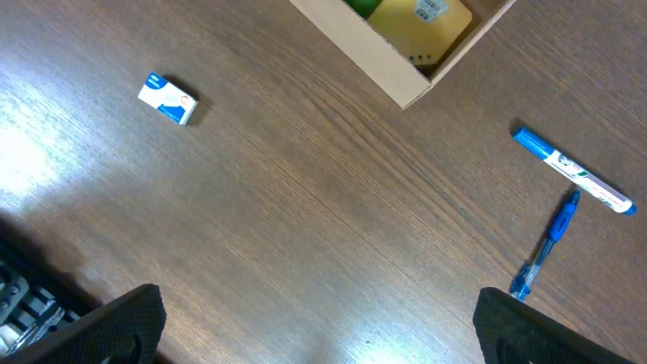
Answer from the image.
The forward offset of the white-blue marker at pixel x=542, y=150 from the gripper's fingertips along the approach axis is 0.23 metres.
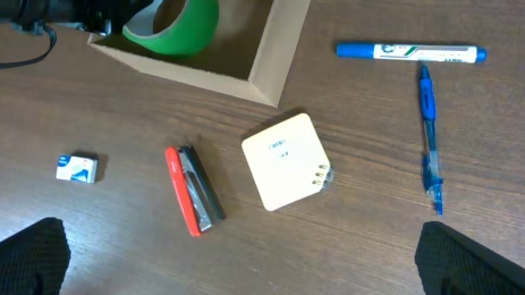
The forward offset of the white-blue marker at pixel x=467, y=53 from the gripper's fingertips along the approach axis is 0.27 metres.
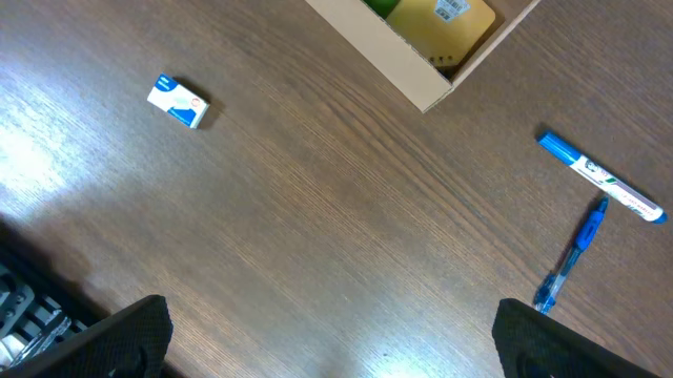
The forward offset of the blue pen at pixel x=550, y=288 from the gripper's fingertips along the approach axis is 0.19 metres.
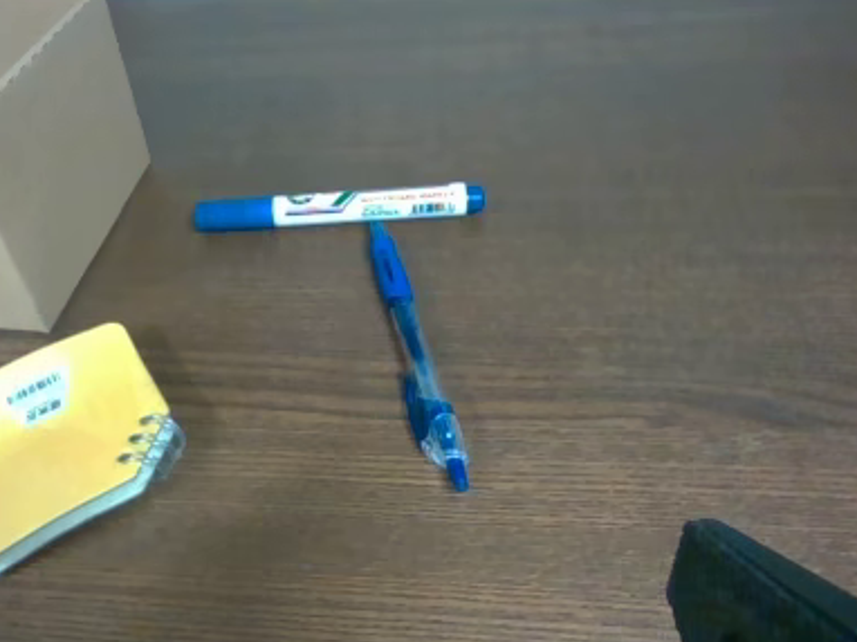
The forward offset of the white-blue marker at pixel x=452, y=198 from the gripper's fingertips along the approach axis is 0.26 metres.
